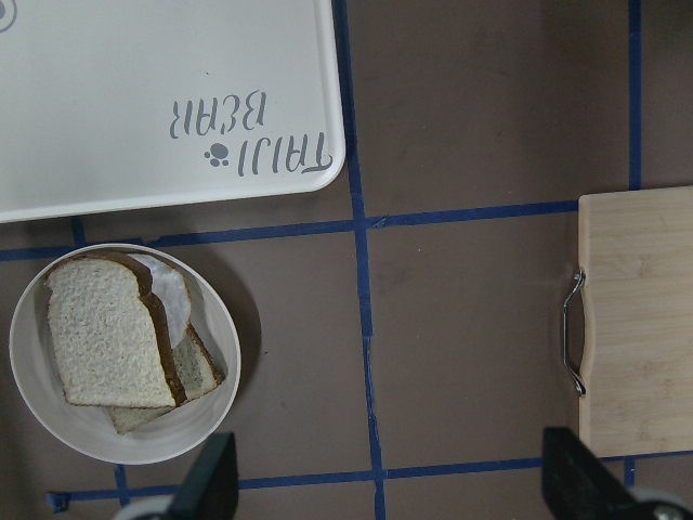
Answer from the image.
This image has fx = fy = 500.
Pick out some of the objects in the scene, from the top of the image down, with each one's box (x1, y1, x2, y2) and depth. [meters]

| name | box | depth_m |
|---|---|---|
| white tray | [0, 0, 345, 222] | 0.415 |
| wooden cutting board | [578, 186, 693, 456] | 0.419 |
| white bowl | [10, 244, 240, 465] | 0.453 |
| bread slice | [48, 252, 186, 408] | 0.410 |
| bread slice | [108, 325, 224, 434] | 0.440 |

